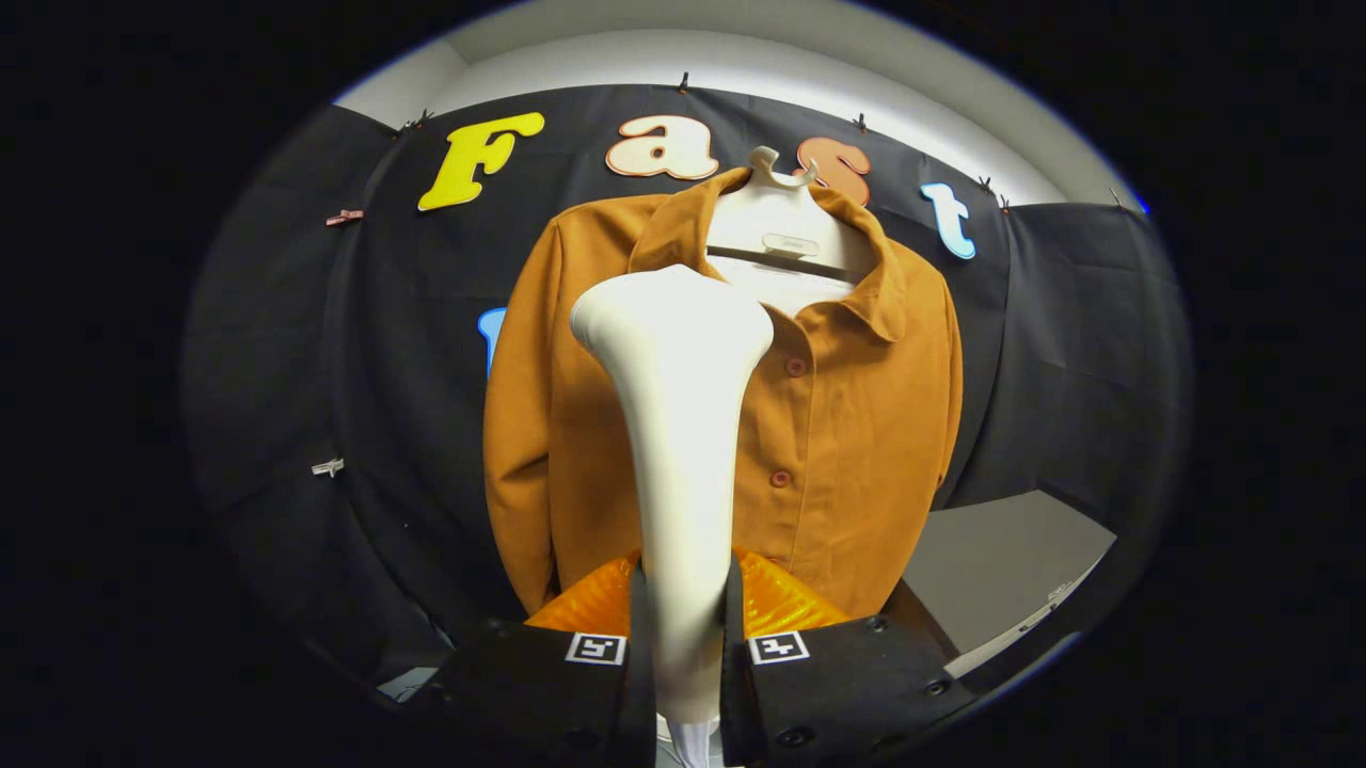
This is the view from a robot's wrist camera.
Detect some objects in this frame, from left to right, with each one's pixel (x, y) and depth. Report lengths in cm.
- white clothes hanger: [775, 220], 25.6 cm
- orange button-up shirt: [850, 419], 26.9 cm

